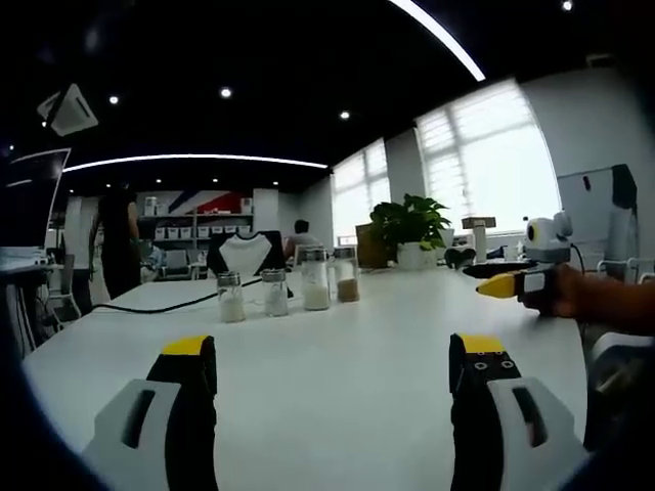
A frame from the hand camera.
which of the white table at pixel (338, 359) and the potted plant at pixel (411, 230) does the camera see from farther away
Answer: the potted plant
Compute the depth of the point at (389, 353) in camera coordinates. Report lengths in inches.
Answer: It's about 8 in away.
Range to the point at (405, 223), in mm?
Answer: About 938 mm from the camera.
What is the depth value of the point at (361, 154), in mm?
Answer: Around 3750 mm.
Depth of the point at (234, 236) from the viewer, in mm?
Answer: I'd say 1192 mm.
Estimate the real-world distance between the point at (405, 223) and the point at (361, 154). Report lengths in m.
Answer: The distance is about 3.22 m.
